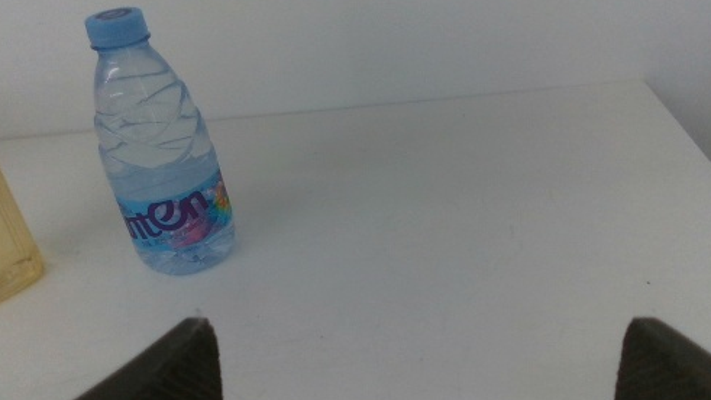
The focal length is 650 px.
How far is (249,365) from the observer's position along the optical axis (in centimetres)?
34.9

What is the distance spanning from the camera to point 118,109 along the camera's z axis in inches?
14.79

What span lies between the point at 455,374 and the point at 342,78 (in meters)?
0.364

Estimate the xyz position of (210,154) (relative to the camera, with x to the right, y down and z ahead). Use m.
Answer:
(-0.091, -0.029, 0.416)

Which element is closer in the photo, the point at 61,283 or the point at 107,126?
the point at 107,126

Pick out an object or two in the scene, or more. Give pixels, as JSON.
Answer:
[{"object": "water bottle", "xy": [161, 150]}]

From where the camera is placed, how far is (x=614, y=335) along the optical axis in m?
0.335

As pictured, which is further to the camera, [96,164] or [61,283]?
[96,164]

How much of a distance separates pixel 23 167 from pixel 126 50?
0.302 meters

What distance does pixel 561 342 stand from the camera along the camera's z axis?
0.335 meters

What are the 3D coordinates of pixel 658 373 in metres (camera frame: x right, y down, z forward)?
(0.047, 0.027, 0.101)

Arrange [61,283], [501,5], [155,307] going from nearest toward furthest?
[155,307]
[61,283]
[501,5]

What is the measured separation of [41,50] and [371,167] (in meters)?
0.336

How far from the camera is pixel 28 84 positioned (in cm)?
63.8

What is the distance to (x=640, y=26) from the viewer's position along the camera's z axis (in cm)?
58.7

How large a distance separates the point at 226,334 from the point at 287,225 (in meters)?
0.112

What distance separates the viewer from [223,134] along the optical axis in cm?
62.0

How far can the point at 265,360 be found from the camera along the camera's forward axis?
0.351 m
